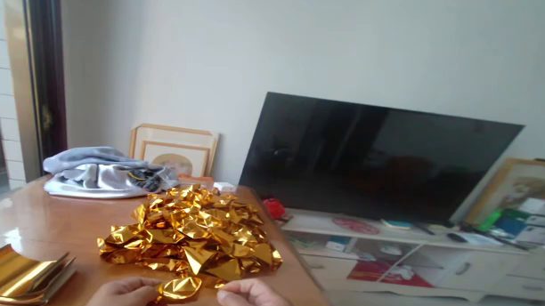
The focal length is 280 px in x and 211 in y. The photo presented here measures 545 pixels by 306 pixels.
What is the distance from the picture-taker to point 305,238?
1.67 meters

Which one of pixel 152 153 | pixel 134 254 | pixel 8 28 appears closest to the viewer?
pixel 134 254

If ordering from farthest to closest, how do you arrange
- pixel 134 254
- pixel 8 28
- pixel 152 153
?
1. pixel 152 153
2. pixel 8 28
3. pixel 134 254

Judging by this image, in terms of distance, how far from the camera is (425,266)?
6.357ft

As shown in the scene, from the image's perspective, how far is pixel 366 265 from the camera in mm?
1955

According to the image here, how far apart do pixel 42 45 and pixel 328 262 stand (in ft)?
6.20

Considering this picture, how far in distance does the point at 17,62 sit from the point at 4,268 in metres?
1.24

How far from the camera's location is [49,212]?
123.4cm

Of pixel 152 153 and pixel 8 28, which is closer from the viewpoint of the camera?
pixel 8 28

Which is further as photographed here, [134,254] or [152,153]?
[152,153]

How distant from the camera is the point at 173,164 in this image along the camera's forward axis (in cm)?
163.2

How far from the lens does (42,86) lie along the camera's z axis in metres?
1.15

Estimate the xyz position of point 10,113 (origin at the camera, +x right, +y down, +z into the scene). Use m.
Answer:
(-1.206, -0.281, 1.175)

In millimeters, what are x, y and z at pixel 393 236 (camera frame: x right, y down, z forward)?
(649, 611, 1698)

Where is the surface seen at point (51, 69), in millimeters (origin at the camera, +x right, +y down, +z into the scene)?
(-933, -493, 1181)

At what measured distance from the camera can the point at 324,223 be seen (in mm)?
1694

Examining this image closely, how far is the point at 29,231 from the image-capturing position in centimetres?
126.0

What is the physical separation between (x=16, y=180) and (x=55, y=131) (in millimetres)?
464

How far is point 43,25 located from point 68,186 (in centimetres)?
90.6

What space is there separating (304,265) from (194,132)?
126.2 centimetres

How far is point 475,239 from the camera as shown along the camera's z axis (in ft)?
6.37

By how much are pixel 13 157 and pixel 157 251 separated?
135.7 cm
